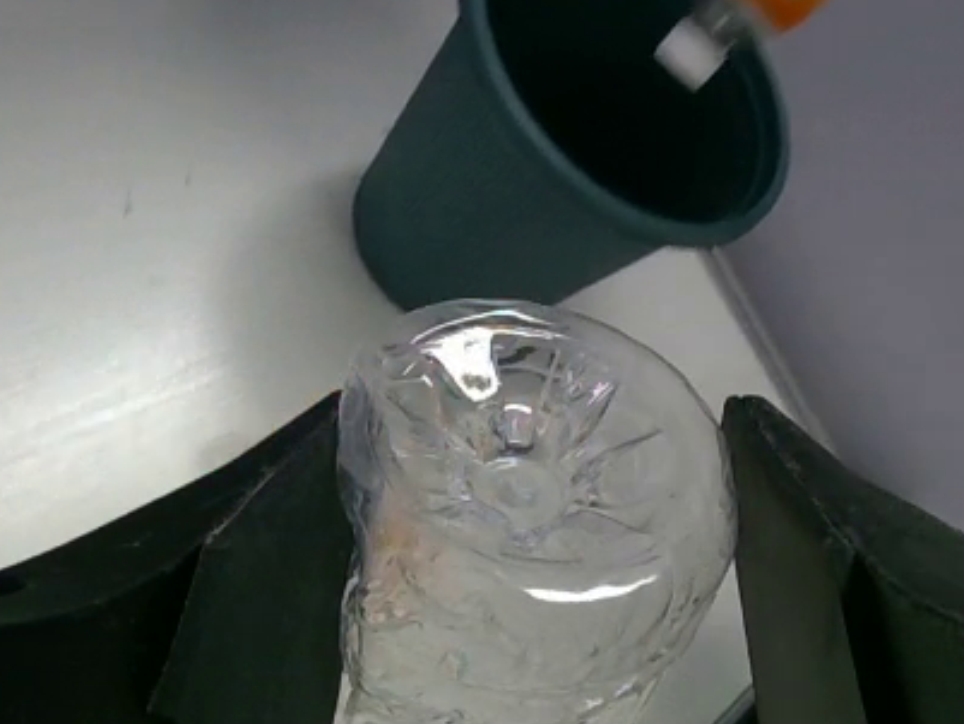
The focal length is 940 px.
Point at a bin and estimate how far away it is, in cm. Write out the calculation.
Location: (508, 174)
Opposite edges: (427, 70), (757, 223)
Span in pixels = √((757 − 427)² + (223 − 70)²) = 364 px
Physical span ≈ 20.9 cm
Depth = focal length × physical span ÷ span in pixels = 940 × 20.9 ÷ 364 = 54.0 cm
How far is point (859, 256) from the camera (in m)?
0.828
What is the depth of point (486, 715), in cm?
14.2
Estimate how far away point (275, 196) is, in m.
0.658
